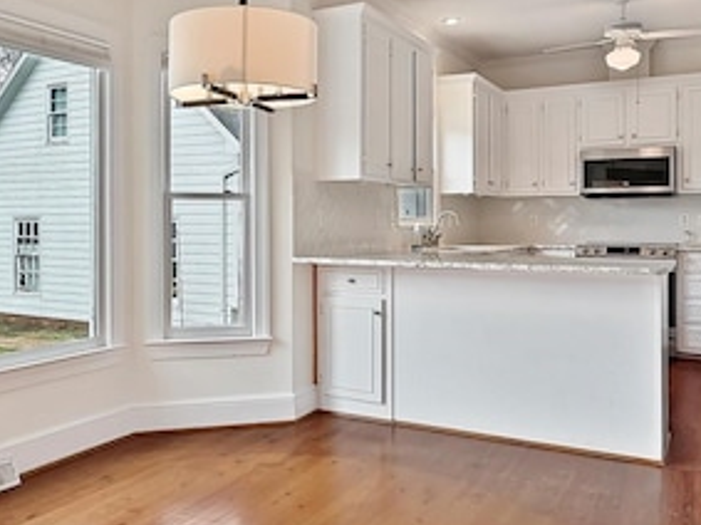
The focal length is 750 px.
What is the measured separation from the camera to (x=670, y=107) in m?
6.62

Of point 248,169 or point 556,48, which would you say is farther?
point 556,48

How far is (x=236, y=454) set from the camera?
12.4ft

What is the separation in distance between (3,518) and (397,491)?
162 centimetres

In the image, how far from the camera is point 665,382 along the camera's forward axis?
3.78 metres

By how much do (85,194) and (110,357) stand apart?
0.86 meters

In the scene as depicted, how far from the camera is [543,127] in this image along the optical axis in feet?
23.2

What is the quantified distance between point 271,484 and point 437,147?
12.5ft

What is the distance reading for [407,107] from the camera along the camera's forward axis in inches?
195

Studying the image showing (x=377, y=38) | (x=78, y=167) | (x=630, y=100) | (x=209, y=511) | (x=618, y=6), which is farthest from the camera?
(x=630, y=100)

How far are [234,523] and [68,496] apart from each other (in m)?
0.78

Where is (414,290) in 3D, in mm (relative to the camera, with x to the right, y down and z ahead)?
(350, 151, 4291)

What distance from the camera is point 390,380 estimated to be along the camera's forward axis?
14.4 feet

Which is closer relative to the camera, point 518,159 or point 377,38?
point 377,38

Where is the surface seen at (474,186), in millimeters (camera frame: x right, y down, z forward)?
(1035, -659, 6454)

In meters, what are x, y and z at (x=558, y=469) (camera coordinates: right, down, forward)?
(0.96, 0.96, 3.67)

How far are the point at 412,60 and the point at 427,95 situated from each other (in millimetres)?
311

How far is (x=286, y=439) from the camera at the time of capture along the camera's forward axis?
4.05 m

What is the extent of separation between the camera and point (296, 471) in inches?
140

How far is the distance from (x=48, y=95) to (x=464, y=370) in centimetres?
262

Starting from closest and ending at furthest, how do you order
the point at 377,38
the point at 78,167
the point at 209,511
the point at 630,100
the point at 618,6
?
the point at 209,511, the point at 78,167, the point at 377,38, the point at 618,6, the point at 630,100

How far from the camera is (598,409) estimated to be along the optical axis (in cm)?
389

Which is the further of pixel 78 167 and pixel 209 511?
pixel 78 167
